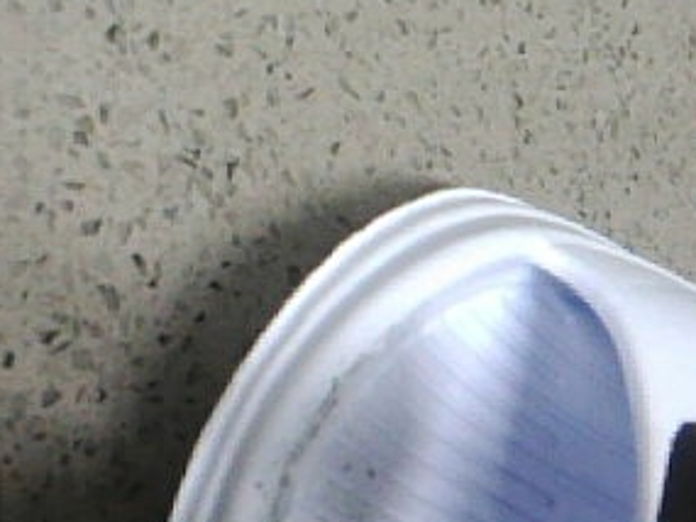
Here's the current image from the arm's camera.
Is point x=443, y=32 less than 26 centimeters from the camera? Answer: Yes.
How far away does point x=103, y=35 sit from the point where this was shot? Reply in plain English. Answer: About 15.4 centimeters from the camera.
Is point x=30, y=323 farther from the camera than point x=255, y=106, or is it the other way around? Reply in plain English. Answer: Point x=255, y=106 is further away.
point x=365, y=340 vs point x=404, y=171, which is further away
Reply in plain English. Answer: Point x=404, y=171, I'd say.
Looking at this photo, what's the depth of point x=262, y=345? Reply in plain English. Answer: The camera is 13.8 centimeters from point x=262, y=345.
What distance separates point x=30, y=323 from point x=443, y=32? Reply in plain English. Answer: ~8.3 centimeters
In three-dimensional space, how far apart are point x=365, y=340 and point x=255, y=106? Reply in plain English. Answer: That's roughly 4.0 centimeters.
